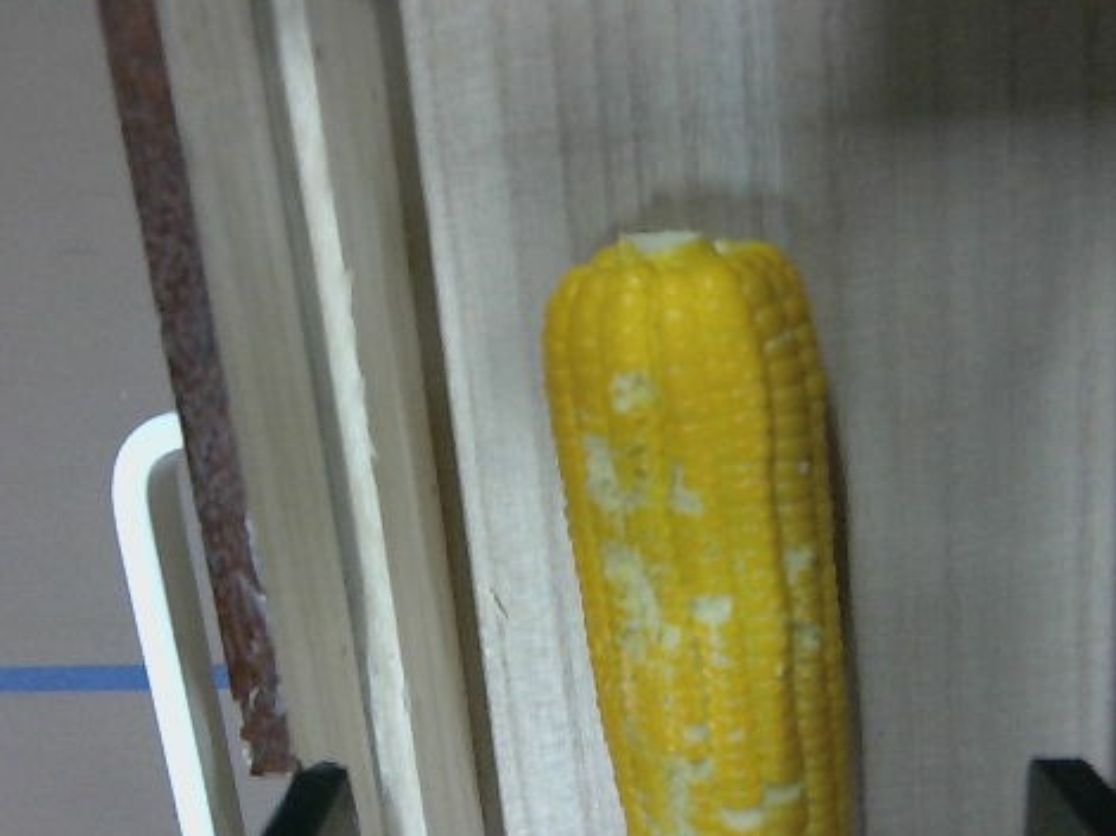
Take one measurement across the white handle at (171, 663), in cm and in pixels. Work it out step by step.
Real span ≈ 1.2 cm
Endpoints: (145, 668), (208, 658)
Span in the image = sqrt((208 - 145)^2 + (668 - 658)^2) = 64 px
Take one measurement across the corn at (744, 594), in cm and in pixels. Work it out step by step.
Real span ≈ 4.9 cm
Endpoints: (584, 608), (838, 587)
Span in the image = sqrt((838 - 584)^2 + (608 - 587)^2) = 255 px
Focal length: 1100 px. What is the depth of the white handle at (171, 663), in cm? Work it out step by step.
Distance from the camera = focal length * real span / span in the image = 1100 * 1.2 / 64 = 20.6 cm
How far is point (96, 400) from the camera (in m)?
0.38
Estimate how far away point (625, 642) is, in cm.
20.4
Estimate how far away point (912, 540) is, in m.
0.24
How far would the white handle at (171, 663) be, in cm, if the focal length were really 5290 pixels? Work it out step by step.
Distance from the camera = focal length * real span / span in the image = 5290 * 1.2 / 64 = 99.2 cm
